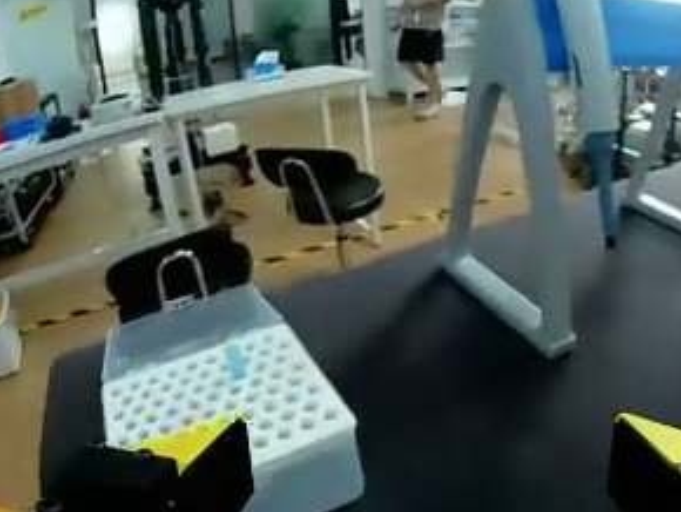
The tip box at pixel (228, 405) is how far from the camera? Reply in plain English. Roughly 263 millimetres from the viewpoint.
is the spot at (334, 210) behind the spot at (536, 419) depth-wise Yes
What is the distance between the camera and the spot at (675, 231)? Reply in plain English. Roughly 489 millimetres.
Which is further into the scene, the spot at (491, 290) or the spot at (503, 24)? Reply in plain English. It would be the spot at (491, 290).
